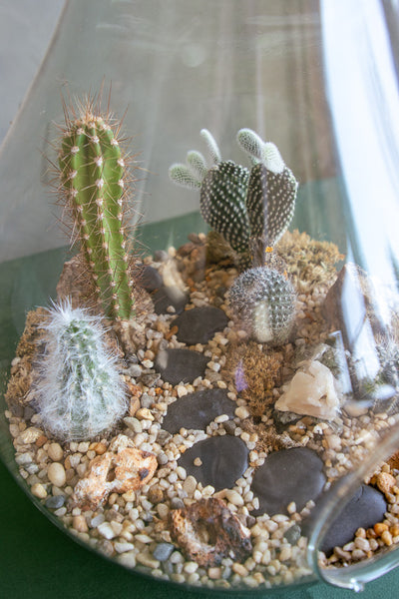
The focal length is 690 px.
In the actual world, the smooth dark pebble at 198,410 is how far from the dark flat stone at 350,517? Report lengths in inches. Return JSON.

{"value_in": 3.5}

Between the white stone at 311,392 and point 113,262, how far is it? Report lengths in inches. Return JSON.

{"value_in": 4.9}

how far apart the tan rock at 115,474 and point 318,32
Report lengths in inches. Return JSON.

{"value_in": 9.3}

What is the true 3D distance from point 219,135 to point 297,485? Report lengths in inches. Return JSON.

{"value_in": 7.8}

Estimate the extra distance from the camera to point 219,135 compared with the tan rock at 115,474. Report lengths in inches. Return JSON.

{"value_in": 2.5}

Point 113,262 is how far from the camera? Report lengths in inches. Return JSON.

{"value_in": 14.3}

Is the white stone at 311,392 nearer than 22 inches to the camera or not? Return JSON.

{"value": true}

